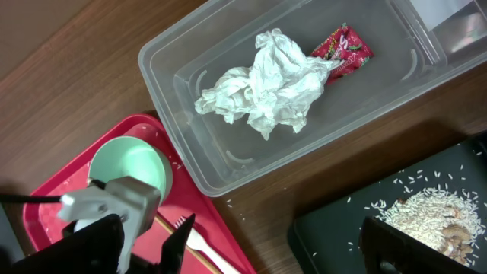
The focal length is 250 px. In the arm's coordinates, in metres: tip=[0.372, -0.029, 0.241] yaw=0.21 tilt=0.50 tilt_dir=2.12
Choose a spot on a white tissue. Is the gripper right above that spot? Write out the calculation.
White tissue: pixel (271, 90)
Going straight down, the gripper lands at: (274, 169)
Error right in the image: about -0.001 m
Error up in the image: about 0.100 m
Image right, in the arm's axes = (cos(yaw), sin(yaw)) = (cos(0.21), sin(0.21)) = (0.978, 0.208)
Image up, in the arm's axes = (-sin(yaw), cos(yaw)) = (-0.208, 0.978)
Move = error right * image right + error up * image up = -0.001 * (0.978, 0.208) + 0.100 * (-0.208, 0.978) = (-0.022, 0.098) m
Target = tip + move = (0.372, -0.029) + (-0.022, 0.098) = (0.350, 0.069) m
Distance to move = sqrt((-0.022)^2 + 0.098^2) = 0.100 m
Lined up (within 0.02 m)? 0.100 >= 0.02, so no
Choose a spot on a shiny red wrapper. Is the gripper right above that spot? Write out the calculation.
Shiny red wrapper: pixel (344, 46)
Going straight down, the gripper lands at: (274, 169)
Error right in the image: about 0.088 m
Error up in the image: about 0.157 m
Image right, in the arm's axes = (cos(yaw), sin(yaw)) = (cos(0.21), sin(0.21)) = (0.978, 0.208)
Image up, in the arm's axes = (-sin(yaw), cos(yaw)) = (-0.208, 0.978)
Move = error right * image right + error up * image up = 0.088 * (0.978, 0.208) + 0.157 * (-0.208, 0.978) = (0.053, 0.172) m
Target = tip + move = (0.372, -0.029) + (0.053, 0.172) = (0.425, 0.143) m
Distance to move = sqrt(0.053^2 + 0.172^2) = 0.180 m
Lined up (within 0.02 m)? 0.180 >= 0.02, so no
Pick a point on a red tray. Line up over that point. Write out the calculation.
Red tray: pixel (186, 202)
Going straight down, the gripper lands at: (274, 169)
Error right in the image: about -0.126 m
Error up in the image: about -0.051 m
Image right, in the arm's axes = (cos(yaw), sin(yaw)) = (cos(0.21), sin(0.21)) = (0.978, 0.208)
Image up, in the arm's axes = (-sin(yaw), cos(yaw)) = (-0.208, 0.978)
Move = error right * image right + error up * image up = -0.126 * (0.978, 0.208) + (-0.051) * (-0.208, 0.978) = (-0.113, -0.076) m
Target = tip + move = (0.372, -0.029) + (-0.113, -0.076) = (0.259, -0.105) m
Distance to move = sqrt((-0.113)^2 + (-0.076)^2) = 0.136 m
Lined up before the move (within 0.02 m)? 0.136 >= 0.02, so no
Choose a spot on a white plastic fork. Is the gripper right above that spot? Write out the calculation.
White plastic fork: pixel (196, 243)
Going straight down, the gripper lands at: (274, 169)
Error right in the image: about -0.109 m
Error up in the image: about -0.108 m
Image right, in the arm's axes = (cos(yaw), sin(yaw)) = (cos(0.21), sin(0.21)) = (0.978, 0.208)
Image up, in the arm's axes = (-sin(yaw), cos(yaw)) = (-0.208, 0.978)
Move = error right * image right + error up * image up = -0.109 * (0.978, 0.208) + (-0.108) * (-0.208, 0.978) = (-0.084, -0.128) m
Target = tip + move = (0.372, -0.029) + (-0.084, -0.128) = (0.288, -0.157) m
Distance to move = sqrt((-0.084)^2 + (-0.128)^2) = 0.153 m
Lined up (within 0.02 m)? 0.153 >= 0.02, so no
